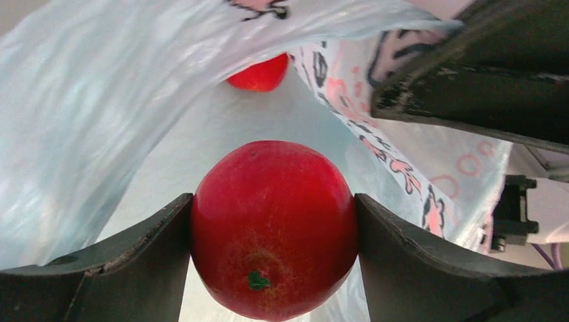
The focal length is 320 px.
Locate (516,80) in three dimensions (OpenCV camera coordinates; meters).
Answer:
(0.076, -0.026, 0.103)

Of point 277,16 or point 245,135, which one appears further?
point 245,135

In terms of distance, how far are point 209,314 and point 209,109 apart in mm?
224

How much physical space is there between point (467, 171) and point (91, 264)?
5.54 inches

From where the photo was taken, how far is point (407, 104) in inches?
4.78

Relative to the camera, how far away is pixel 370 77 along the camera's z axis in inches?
5.14

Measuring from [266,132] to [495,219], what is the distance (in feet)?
0.909

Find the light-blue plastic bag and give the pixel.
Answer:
[64,133]

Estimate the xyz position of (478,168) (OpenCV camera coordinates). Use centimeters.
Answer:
(8.2, 0.3, 13.2)

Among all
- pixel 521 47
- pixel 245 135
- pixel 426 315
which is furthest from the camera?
pixel 245 135

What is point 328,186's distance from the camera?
0.118 m

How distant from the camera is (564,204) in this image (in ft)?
1.035

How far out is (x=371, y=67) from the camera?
12.6cm

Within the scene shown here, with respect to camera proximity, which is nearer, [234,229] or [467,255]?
[467,255]

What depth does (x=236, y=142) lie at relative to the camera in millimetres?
373

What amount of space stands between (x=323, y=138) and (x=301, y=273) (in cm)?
33.0

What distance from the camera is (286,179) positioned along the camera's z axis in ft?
0.375

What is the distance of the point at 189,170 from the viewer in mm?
343

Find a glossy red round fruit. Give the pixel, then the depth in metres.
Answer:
(275,234), 0.108 metres
